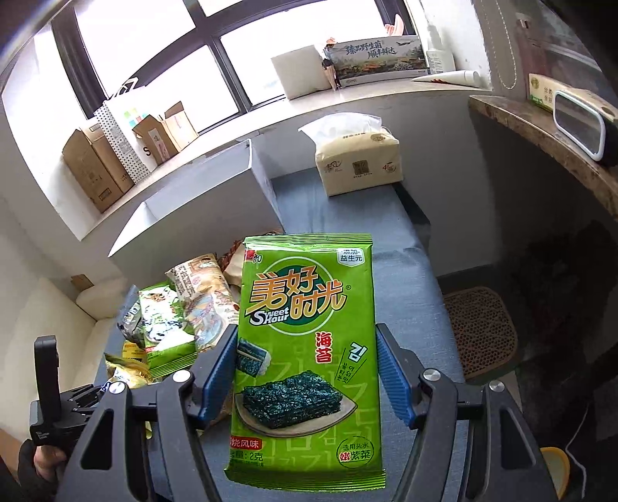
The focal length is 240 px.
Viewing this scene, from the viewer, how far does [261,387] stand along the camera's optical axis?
3.90 inches

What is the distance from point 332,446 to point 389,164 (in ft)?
1.21

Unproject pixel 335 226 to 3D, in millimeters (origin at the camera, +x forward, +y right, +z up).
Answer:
(336, 44, 58)

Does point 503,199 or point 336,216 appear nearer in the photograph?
point 336,216

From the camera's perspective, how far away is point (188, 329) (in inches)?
9.51

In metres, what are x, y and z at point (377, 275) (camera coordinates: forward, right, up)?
(0.256, 0.081, -0.009)

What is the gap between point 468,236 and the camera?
60.6cm

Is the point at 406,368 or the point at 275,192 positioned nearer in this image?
the point at 406,368

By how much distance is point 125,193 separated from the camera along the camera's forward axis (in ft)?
2.42

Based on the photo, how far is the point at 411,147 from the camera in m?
0.44

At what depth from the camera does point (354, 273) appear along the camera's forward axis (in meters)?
0.12

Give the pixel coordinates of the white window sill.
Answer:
(347, 99)

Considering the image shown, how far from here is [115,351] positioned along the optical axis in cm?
32.5

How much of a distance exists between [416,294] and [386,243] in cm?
8.3

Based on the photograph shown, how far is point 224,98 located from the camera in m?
0.82

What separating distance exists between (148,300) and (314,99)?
0.60m

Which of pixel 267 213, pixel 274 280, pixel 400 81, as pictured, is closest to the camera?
pixel 274 280

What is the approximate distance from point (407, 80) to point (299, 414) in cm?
77.2
